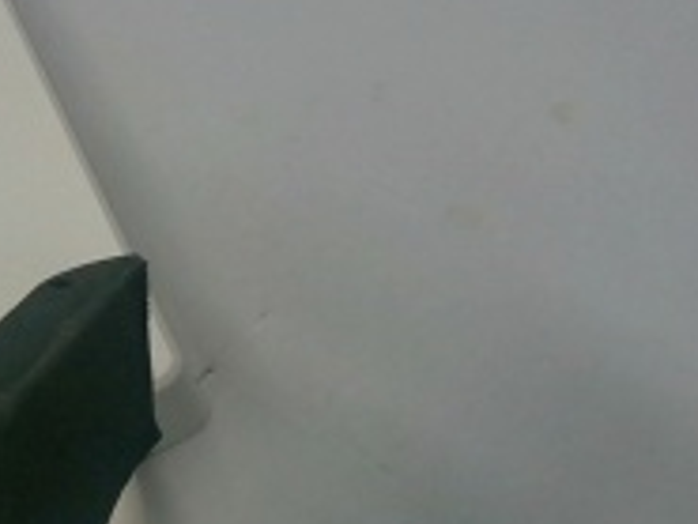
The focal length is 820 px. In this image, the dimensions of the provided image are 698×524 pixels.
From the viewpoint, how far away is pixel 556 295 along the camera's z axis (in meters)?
0.182

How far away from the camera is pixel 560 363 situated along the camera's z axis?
0.568 ft

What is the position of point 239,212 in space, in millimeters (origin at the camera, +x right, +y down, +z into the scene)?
(-26, -12, 196)

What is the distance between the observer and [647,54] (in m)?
0.222

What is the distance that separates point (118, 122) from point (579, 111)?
0.391 ft

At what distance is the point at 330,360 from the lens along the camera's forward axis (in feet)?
0.575

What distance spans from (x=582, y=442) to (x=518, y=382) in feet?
0.058

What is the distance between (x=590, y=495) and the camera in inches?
6.22

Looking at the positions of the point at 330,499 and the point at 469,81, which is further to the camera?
the point at 469,81

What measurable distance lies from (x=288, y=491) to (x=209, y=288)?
0.050 meters

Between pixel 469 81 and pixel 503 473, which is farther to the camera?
pixel 469 81

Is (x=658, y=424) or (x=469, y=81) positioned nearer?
(x=658, y=424)

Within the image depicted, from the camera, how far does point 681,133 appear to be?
207mm

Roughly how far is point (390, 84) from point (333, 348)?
0.079 metres

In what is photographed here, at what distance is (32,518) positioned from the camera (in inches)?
2.81

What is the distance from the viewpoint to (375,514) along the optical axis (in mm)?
157

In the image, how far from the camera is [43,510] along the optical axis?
73 mm

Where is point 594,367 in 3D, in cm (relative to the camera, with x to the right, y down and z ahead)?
(5.2, 2.2, 17.3)

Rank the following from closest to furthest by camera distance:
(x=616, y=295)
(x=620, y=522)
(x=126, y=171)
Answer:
1. (x=620, y=522)
2. (x=616, y=295)
3. (x=126, y=171)

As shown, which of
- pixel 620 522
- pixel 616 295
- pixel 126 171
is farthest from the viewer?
pixel 126 171

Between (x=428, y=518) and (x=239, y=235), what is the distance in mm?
78

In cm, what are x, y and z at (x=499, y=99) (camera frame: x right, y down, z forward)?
(4.0, -4.3, 21.4)

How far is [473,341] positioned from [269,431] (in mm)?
47
